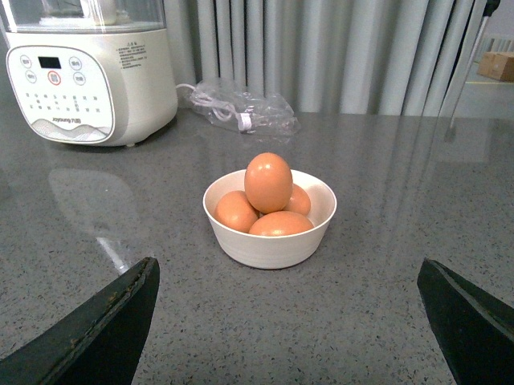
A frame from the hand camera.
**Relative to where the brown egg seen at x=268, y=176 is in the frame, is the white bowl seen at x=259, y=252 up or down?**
down

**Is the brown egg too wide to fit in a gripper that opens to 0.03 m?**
Yes.

